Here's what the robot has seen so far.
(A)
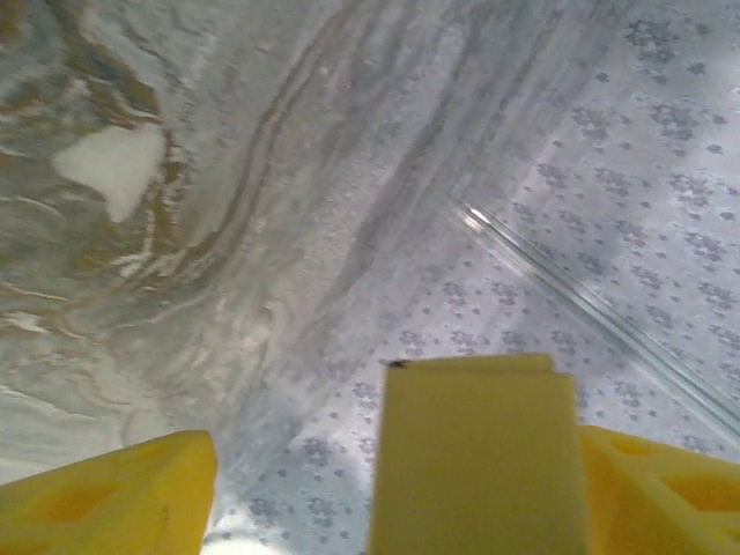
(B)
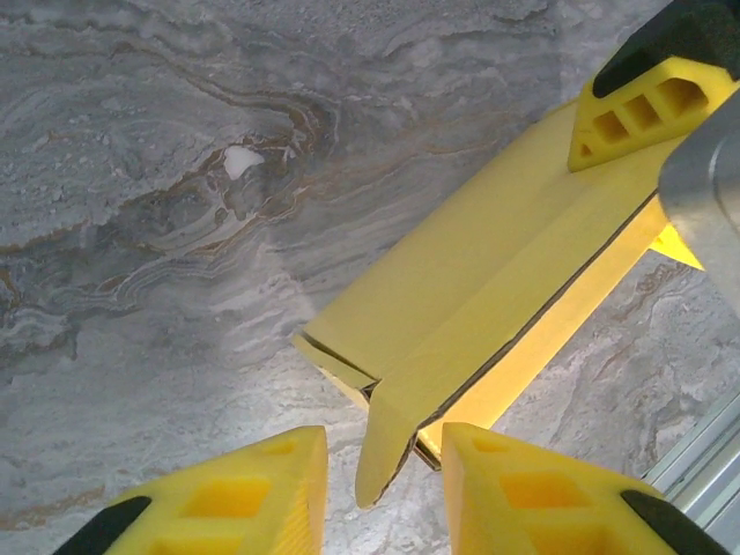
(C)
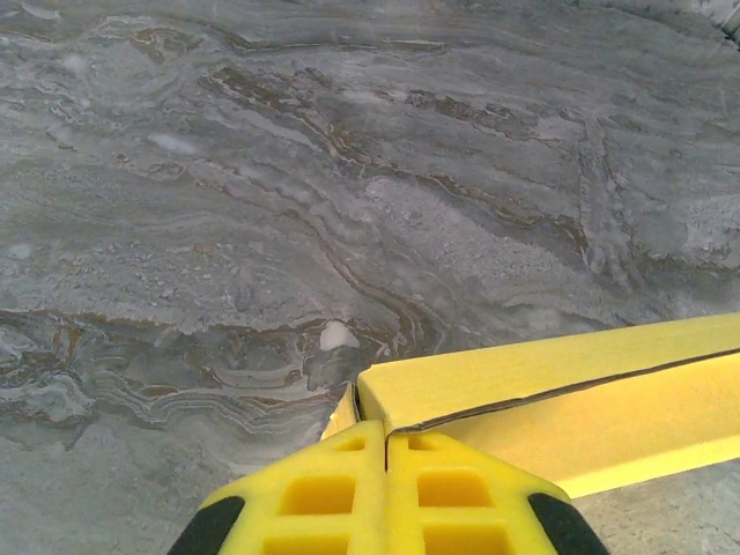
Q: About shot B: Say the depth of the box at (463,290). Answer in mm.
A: 131 millimeters
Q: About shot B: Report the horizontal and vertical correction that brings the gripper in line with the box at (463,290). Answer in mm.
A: right 23 millimeters, up 12 millimeters
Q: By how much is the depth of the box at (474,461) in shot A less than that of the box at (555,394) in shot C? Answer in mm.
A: 36 millimeters
